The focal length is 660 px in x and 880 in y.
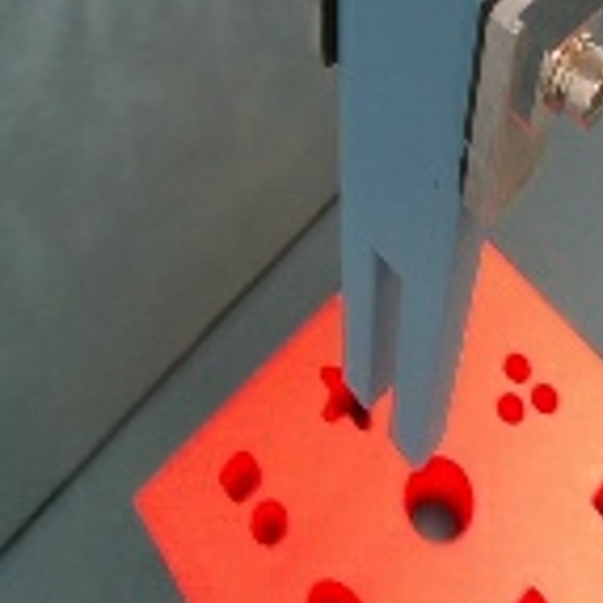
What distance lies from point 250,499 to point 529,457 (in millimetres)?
147

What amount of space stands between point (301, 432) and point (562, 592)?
0.478 ft

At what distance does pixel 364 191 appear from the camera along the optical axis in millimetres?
172

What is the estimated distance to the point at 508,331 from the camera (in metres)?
0.378

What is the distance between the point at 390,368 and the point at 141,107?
26.0 centimetres

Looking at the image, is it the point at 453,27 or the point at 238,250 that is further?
the point at 238,250

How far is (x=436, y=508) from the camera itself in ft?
1.246

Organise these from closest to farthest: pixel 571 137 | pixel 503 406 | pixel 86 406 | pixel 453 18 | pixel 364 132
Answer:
1. pixel 453 18
2. pixel 364 132
3. pixel 503 406
4. pixel 86 406
5. pixel 571 137

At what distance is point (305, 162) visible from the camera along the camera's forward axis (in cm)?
47.4

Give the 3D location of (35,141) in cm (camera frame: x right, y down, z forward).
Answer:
(-15.4, -7.1, 39.8)

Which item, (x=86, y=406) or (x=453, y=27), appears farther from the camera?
(x=86, y=406)

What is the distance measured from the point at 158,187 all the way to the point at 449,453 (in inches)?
8.64

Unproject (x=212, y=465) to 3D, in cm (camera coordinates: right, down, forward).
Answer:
(-4.6, 6.5, 36.4)

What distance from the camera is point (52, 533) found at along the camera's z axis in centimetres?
41.2

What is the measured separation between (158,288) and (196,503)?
12.1 centimetres

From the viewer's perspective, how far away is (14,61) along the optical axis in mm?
390

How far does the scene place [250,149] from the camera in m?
0.455

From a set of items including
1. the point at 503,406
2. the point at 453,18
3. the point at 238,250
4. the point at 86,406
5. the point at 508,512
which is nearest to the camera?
the point at 453,18

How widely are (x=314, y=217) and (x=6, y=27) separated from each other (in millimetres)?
214

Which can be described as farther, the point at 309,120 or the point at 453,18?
the point at 309,120

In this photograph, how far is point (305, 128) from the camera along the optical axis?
0.472 metres

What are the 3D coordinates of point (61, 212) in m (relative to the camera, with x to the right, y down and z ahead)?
(-0.141, -0.040, 0.407)

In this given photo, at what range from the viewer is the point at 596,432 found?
34.7 centimetres
